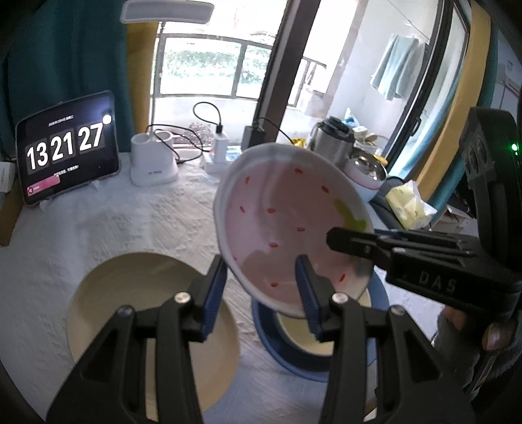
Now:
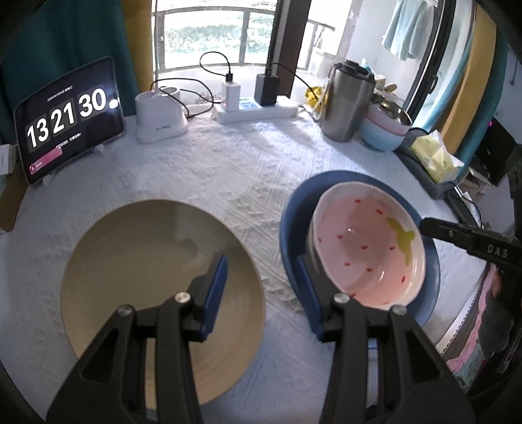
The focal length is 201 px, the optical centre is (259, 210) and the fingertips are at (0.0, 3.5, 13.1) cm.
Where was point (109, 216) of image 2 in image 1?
[109, 262]
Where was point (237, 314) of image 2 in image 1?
[218, 348]
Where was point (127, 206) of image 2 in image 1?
[124, 255]
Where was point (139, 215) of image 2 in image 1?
[136, 263]
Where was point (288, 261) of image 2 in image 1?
[257, 312]
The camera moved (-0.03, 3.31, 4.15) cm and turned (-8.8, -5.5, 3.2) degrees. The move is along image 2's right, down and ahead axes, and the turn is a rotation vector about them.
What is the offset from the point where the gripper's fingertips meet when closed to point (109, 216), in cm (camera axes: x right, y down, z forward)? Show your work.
In image 1: (109, 262)
Lens distortion: too large to triangulate
Estimated depth: about 16.3 cm
Right of the camera: about -15.4 cm
Down from the camera: about 0.6 cm
From the fingertips = (right, down, depth) - fingertips = (-15.4, 0.6, 16.3) - (0.0, 3.5, 13.1) = (-15.4, -2.9, 3.2) cm
Between the fingers? no
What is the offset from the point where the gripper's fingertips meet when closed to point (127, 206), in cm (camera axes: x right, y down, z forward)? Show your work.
In image 1: (124, 255)
Lens distortion: too large to triangulate
Estimated depth: about 17.2 cm
Right of the camera: about -13.5 cm
Down from the camera: about -0.4 cm
From the fingertips = (right, down, depth) - fingertips = (-13.5, -0.4, 17.2) - (0.0, 3.5, 13.1) = (-13.5, -3.9, 4.1) cm
Between the fingers? no
